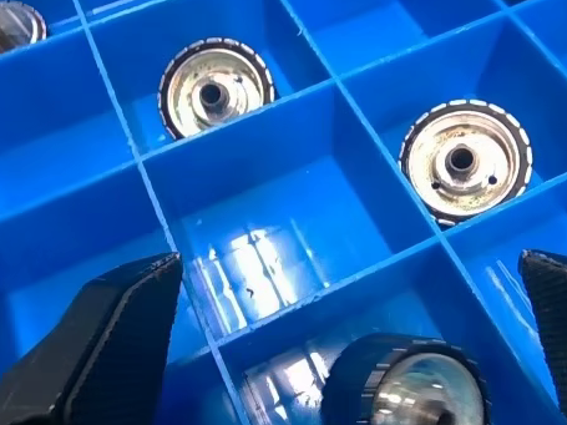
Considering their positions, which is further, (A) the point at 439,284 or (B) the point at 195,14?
(B) the point at 195,14

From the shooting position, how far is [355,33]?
19.3cm

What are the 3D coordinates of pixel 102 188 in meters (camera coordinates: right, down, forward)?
(-0.047, -0.006, 0.129)

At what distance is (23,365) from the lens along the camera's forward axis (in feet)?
0.210

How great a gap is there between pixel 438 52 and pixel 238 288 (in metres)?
0.093

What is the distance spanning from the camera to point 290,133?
14.9cm

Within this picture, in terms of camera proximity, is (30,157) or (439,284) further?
(30,157)

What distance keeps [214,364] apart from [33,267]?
6.5 cm

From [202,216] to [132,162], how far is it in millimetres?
38

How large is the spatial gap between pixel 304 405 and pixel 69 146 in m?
0.116

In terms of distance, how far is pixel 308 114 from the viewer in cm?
14.4

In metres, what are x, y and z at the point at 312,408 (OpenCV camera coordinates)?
(0.008, 0.053, 0.133)

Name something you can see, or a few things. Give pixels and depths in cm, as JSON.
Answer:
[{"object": "roller", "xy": [408, 414], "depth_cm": 10.3}]

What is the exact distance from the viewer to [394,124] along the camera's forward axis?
16.9 centimetres

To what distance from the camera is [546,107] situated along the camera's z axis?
0.485ft

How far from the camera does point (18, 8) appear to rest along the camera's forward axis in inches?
6.66

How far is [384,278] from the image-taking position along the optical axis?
12.5cm
